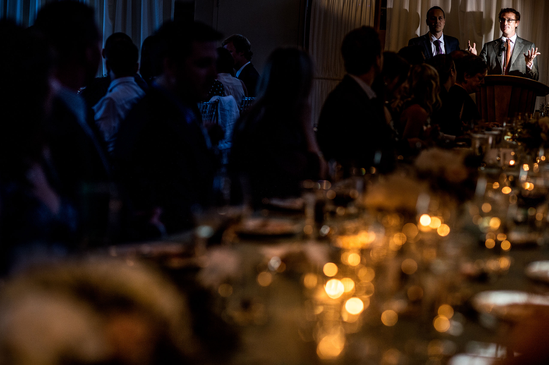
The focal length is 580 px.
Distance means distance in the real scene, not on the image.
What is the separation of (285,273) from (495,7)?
10.9 metres

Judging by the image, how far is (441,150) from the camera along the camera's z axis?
237 cm

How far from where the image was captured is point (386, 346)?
1022 millimetres

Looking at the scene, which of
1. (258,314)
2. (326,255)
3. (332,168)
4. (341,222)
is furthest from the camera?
(332,168)

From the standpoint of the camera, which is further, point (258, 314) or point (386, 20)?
point (386, 20)

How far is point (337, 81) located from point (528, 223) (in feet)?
24.8

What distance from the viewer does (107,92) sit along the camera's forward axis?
13.4 ft

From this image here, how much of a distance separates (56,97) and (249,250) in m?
1.01

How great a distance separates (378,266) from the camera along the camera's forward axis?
1275 millimetres

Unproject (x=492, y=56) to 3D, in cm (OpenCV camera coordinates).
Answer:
(358, -208, 956)

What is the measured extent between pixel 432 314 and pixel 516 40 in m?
9.52

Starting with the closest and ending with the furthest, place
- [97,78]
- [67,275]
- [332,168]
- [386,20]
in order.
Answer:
[67,275]
[332,168]
[97,78]
[386,20]

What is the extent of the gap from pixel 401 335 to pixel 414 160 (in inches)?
60.0

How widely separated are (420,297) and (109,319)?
0.69 meters

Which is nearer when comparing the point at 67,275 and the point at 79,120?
the point at 67,275

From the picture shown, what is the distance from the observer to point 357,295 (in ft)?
3.97

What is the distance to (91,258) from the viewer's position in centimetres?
89

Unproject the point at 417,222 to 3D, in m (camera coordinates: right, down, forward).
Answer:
(0.39, 0.11, 1.59)

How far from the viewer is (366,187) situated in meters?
1.78

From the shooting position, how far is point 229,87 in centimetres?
580

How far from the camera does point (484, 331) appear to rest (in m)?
1.11

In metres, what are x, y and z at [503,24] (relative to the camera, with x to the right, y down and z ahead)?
(3.70, -2.55, 9.41)

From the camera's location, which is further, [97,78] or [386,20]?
[386,20]
